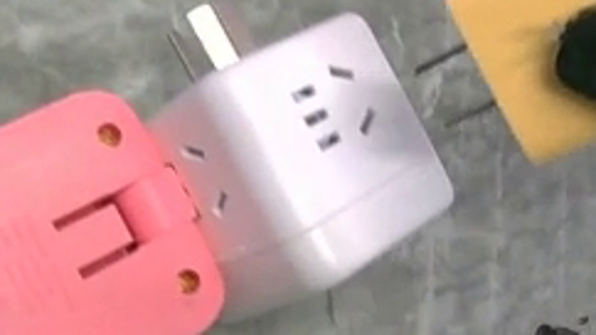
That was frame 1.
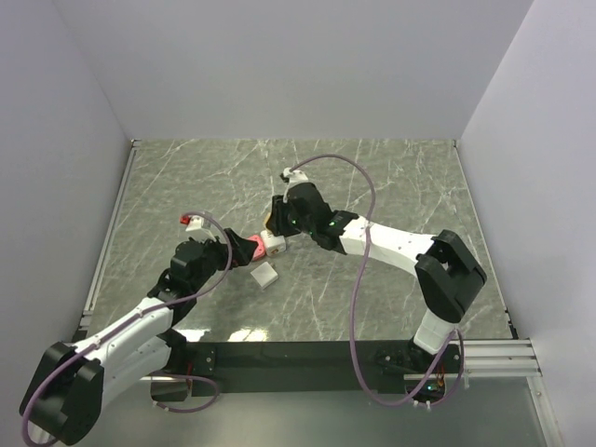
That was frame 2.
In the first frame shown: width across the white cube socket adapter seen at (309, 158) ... 6 centimeters
